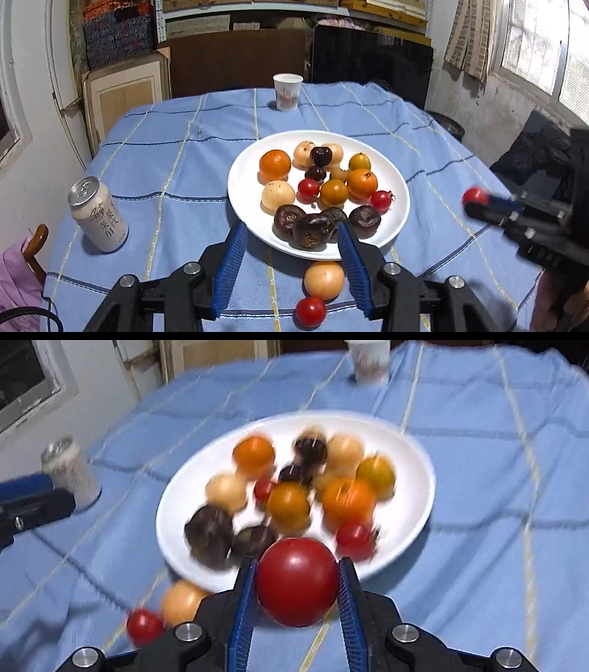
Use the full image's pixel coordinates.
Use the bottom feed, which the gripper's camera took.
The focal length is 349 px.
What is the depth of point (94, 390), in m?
1.336
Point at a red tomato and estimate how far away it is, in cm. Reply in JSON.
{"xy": [296, 582], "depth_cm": 10.9}
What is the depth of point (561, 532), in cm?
23.9
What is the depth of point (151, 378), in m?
1.620
